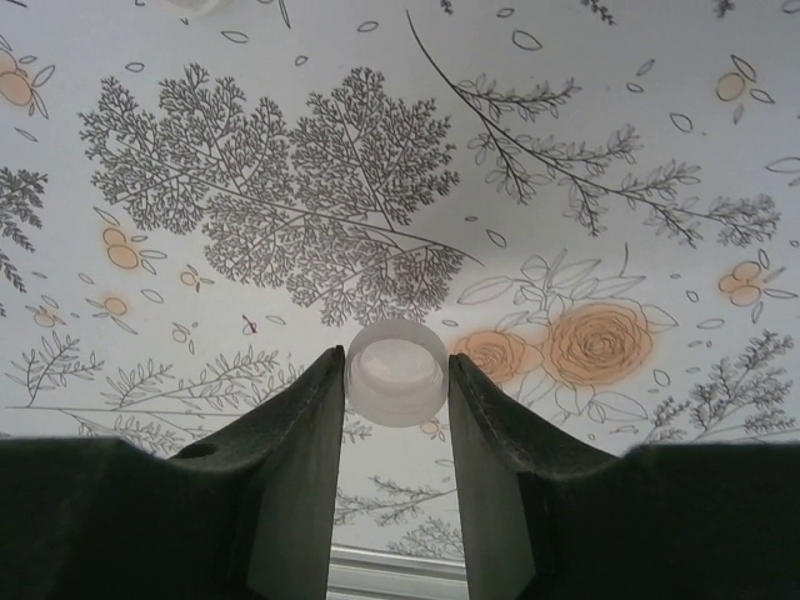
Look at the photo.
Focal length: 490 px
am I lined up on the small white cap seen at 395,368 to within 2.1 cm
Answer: yes
